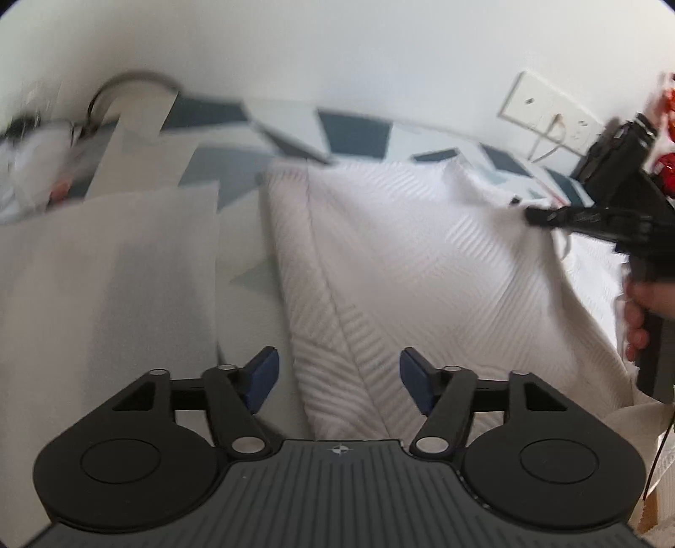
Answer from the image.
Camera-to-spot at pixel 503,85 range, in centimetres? 37.8
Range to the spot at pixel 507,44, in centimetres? 31.8
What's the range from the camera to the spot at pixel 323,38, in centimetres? 30.4
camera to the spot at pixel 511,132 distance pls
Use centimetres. 45.5
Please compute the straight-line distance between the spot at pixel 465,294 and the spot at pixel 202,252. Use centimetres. 19.5
